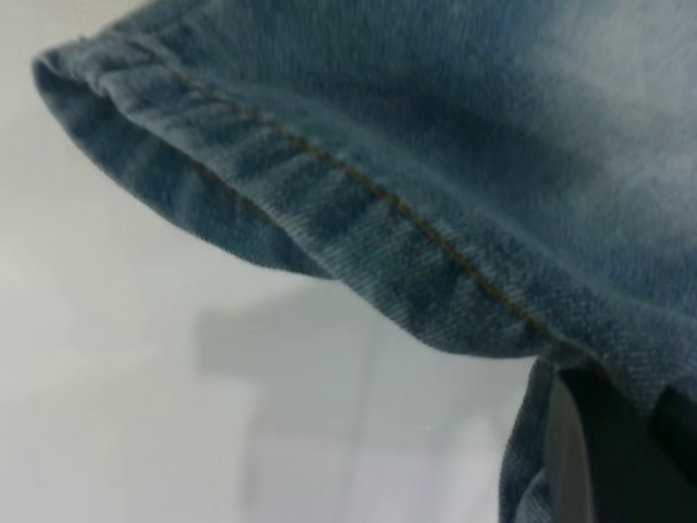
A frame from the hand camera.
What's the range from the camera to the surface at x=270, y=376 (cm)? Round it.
Looks like 25 centimeters.
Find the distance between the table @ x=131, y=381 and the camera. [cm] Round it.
Around 25 centimeters.
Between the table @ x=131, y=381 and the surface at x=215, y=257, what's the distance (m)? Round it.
Roughly 0.06 meters in a straight line.
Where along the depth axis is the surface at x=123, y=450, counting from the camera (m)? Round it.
Approximately 0.25 meters.
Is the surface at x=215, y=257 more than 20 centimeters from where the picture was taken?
Yes
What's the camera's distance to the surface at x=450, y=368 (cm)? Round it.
Roughly 25 centimeters.
